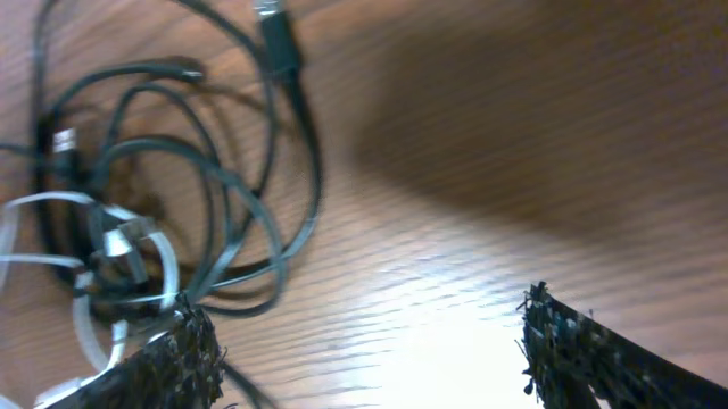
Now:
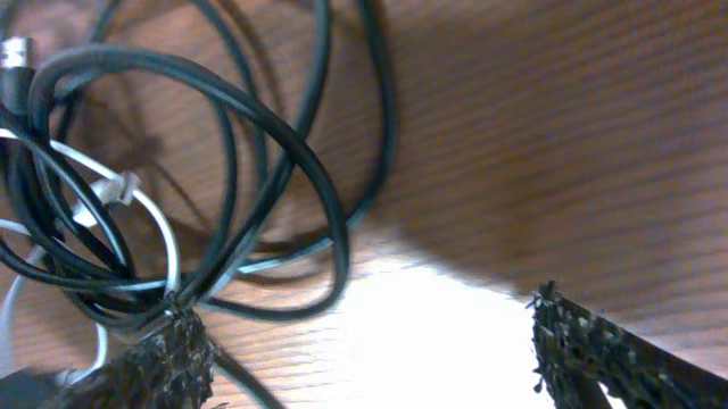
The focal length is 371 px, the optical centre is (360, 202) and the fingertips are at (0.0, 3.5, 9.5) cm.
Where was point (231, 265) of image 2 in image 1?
[210, 278]
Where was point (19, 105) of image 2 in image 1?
[72, 175]
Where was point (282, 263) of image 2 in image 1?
[242, 280]
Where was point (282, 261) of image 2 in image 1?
[242, 279]
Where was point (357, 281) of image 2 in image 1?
[293, 290]
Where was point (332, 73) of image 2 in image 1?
[278, 148]
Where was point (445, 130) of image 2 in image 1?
[355, 183]
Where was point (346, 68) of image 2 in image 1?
[287, 144]
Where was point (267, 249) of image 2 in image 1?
[233, 272]
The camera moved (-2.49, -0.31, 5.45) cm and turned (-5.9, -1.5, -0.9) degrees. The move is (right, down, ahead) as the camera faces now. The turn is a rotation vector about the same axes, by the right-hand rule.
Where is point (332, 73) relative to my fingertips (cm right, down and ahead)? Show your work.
Match in image 1: (278, 148)
Lens distortion: small
With the camera's turn undone = (278, 148) rotated by (5.9, 1.5, 0.9) degrees = (288, 107)
Shift in x = 288 − 332 = -44 px
Pixels from centre = 288 − 360 = -72 px
Depth = (focal length × move right − pixels from centre × move ahead) ÷ shift = (371 × (-2.49) − (-72) × 5.45) ÷ (-44) = (-923.79 − (-392.4)) ÷ (-44) = -531.39 ÷ (-44) = 12.1 cm
Right of the camera = (x − centre x) × depth ÷ focal length = (332 − 360) × 12.1 ÷ 371 = -0.9 cm
Down from the camera = (y − centre y) × depth ÷ focal length = (73 − 202) × 12.1 ÷ 371 = -4.2 cm
From the fingertips = (right, down, depth) − fingertips = (-0.9, -4.2, 12.1) − (0.0, 3.5, 9.5) = (-0.9, -7.7, 2.6) cm
If I closed now, would that point be between the fingertips? no
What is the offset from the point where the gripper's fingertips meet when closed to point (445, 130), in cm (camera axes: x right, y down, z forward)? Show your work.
Match in image 1: (355, 183)
Lens distortion: small
With the camera's turn undone = (355, 183) rotated by (5.9, 1.5, 0.9) degrees = (365, 144)
Shift in x = 365 − 445 = -80 px
Pixels from centre = 365 − 360 = 5 px
Depth = (focal length × move right − pixels from centre × move ahead) ÷ shift = (371 × (-2.49) − 5 × 5.45) ÷ (-80) = (-923.79 − 27.25) ÷ (-80) = -951.04 ÷ (-80) = 11.9 cm
Right of the camera = (x − centre x) × depth ÷ focal length = (445 − 360) × 11.9 ÷ 371 = 2.7 cm
Down from the camera = (y − centre y) × depth ÷ focal length = (130 − 202) × 11.9 ÷ 371 = -2.3 cm
From the fingertips = (right, down, depth) − fingertips = (2.7, -2.3, 11.9) − (0.0, 3.5, 9.5) = (2.7, -5.8, 2.4) cm
If I closed now, would that point be between the fingertips? no
